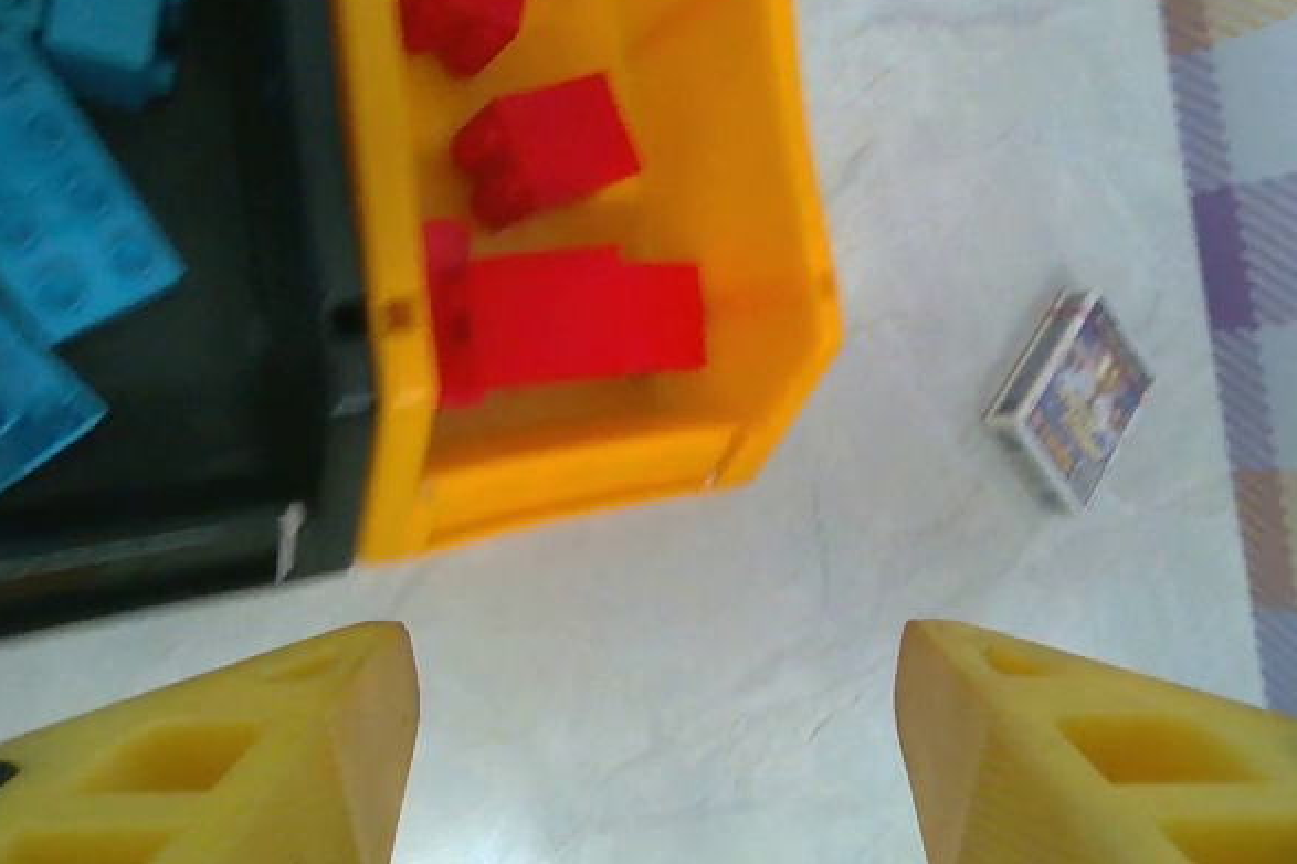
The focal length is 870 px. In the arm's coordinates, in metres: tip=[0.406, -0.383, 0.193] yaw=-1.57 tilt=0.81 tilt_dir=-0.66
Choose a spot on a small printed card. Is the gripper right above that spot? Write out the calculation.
Small printed card: pixel (1070, 398)
Where the gripper would land: (351, 566)
Error right in the picture ≈ 0.301 m
Error up in the picture ≈ 0.052 m
Picture right, in the arm's axes = (cos(yaw), sin(yaw)) = (cos(-1.57), sin(-1.57)) = (0.001, -1.000)
Picture up, in the arm's axes = (-sin(yaw), cos(yaw)) = (1.000, 0.001)
Move = error right · picture right + error up · picture up = 0.301 · (0.001, -1.000) + 0.052 · (1.000, 0.001) = (0.052, -0.301) m
Target = tip + move = (0.406, -0.383) + (0.052, -0.301) = (0.458, -0.684) m
Length of the move = √(0.052² + (-0.301)²) = 0.305 m
Lined up (within 0.02 m)? 0.305 ≥ 0.02, so no
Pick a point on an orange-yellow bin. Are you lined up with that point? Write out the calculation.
Orange-yellow bin: pixel (772, 96)
Where the gripper would land: (351, 566)
Error right in the picture ≈ 0.094 m
Error up in the picture ≈ 0.121 m
Picture right, in the arm's axes = (cos(yaw), sin(yaw)) = (cos(-1.57), sin(-1.57)) = (0.001, -1.000)
Picture up, in the arm's axes = (-sin(yaw), cos(yaw)) = (1.000, 0.001)
Move = error right · picture right + error up · picture up = 0.094 · (0.001, -1.000) + 0.121 · (1.000, 0.001) = (0.121, -0.094) m
Target = tip + move = (0.406, -0.383) + (0.121, -0.094) = (0.527, -0.477) m
Length of the move = √(0.121² + (-0.094)²) = 0.153 m
Lined up (within 0.02 m)? 0.153 ≥ 0.02, so no
